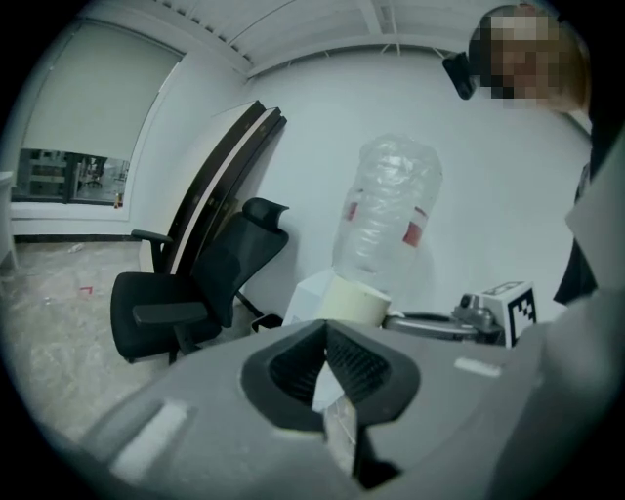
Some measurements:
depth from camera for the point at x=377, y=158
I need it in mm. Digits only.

352

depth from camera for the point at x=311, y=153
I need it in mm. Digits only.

886

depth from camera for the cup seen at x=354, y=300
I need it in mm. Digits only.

142

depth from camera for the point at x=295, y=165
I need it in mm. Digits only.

940

